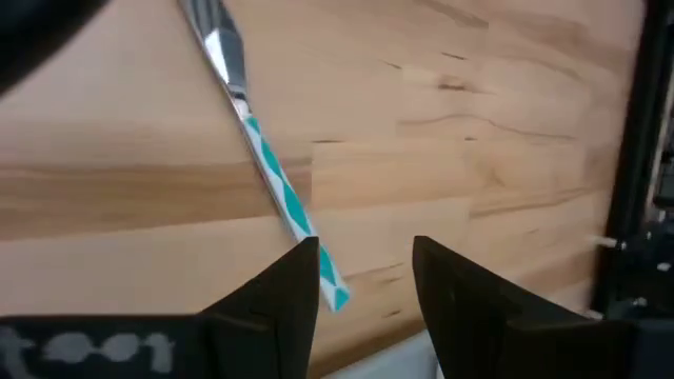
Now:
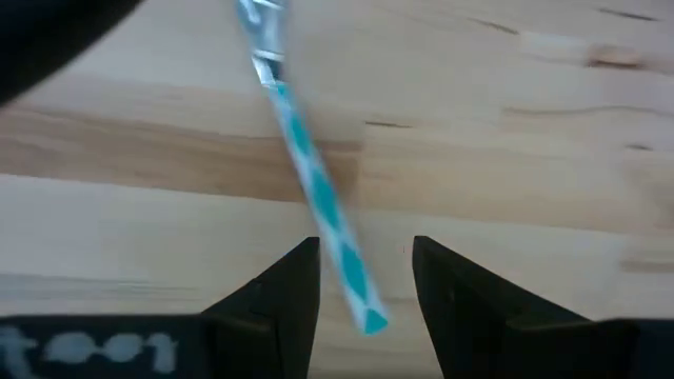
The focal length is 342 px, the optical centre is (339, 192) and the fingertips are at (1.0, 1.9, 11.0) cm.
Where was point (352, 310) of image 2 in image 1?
[323, 292]
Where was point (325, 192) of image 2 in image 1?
[294, 200]
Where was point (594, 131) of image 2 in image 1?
[447, 131]
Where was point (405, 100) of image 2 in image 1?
[337, 121]
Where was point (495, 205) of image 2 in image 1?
[400, 191]
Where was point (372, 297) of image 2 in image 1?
[337, 279]
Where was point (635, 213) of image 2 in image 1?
[472, 181]
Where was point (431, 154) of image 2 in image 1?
[358, 160]
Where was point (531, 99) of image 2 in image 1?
[412, 113]
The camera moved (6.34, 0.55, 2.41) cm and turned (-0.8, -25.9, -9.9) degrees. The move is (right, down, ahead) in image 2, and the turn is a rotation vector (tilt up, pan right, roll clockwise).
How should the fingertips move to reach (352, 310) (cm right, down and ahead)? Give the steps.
Match in image 1: (323, 292)
Lens distortion: small
Without the rotation = (323, 292) rotated by (0.8, 25.9, 9.9) degrees = (466, 304)
Disparity in x = 466 - 352 = 114 px
Pixels from centre = 466 - 339 = 127 px
Depth = (focal length * move right - pixels from centre * move ahead) / disparity = (342 * 6.34 - 127 * 2.41) / 114 = (2168.28 - 306.07) / 114 = 1862.21 / 114 = 16.3 cm
Right of the camera = (x - centre x) * depth / focal length = (352 - 339) * 16.3 / 342 = 0.6 cm
Down from the camera = (y - centre y) * depth / focal length = (310 - 192) * 16.3 / 342 = 5.6 cm
From the fingertips = (right, down, depth) - fingertips = (0.6, 5.6, 16.3) - (1.0, 1.9, 11.0) = (-0.4, 3.7, 5.3) cm
Would closing now pinch that exact spot? no
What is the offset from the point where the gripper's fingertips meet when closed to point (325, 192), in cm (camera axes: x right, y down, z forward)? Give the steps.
Match in image 1: (294, 200)
Lens distortion: small
Without the rotation = (294, 200) rotated by (0.8, 25.9, 9.9) degrees = (452, 201)
Disparity in x = 452 - 325 = 127 px
Pixels from centre = 452 - 339 = 113 px
Depth = (focal length * move right - pixels from centre * move ahead) / disparity = (342 * 6.34 - 113 * 2.41) / 127 = (2168.28 - 272.33) / 127 = 1895.95 / 127 = 14.9 cm
Right of the camera = (x - centre x) * depth / focal length = (325 - 339) * 14.9 / 342 = -0.6 cm
Down from the camera = (y - centre y) * depth / focal length = (192 - 192) * 14.9 / 342 = 0.0 cm
From the fingertips = (right, down, depth) - fingertips = (-0.6, 0.0, 14.9) - (1.0, 1.9, 11.0) = (-1.6, -1.9, 3.9) cm
Would closing now pinch that exact spot? no
